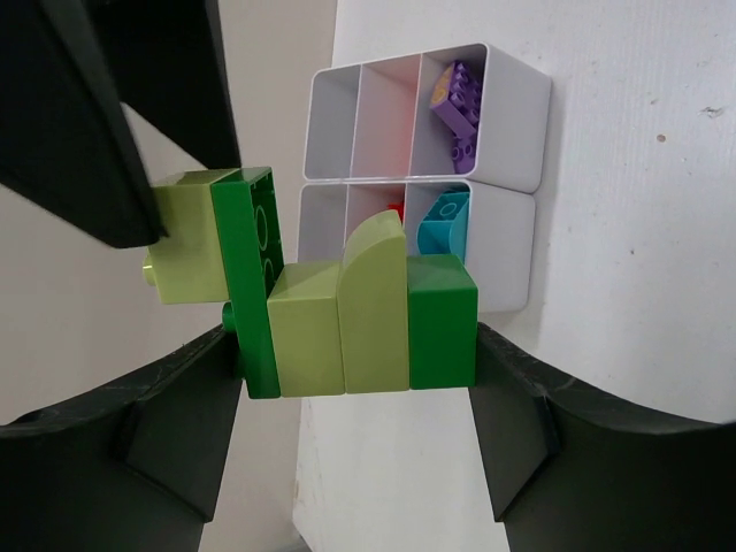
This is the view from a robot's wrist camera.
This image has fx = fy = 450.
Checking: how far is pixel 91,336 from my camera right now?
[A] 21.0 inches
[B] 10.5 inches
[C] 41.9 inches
A
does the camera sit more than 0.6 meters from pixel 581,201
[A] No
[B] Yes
A
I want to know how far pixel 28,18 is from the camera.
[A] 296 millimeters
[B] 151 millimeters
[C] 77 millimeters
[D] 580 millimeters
C
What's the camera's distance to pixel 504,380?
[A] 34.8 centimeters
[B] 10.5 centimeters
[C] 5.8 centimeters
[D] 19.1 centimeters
B
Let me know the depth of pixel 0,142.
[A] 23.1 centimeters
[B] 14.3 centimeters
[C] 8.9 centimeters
C
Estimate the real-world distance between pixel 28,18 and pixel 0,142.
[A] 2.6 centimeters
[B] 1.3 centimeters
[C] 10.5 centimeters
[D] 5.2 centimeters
A
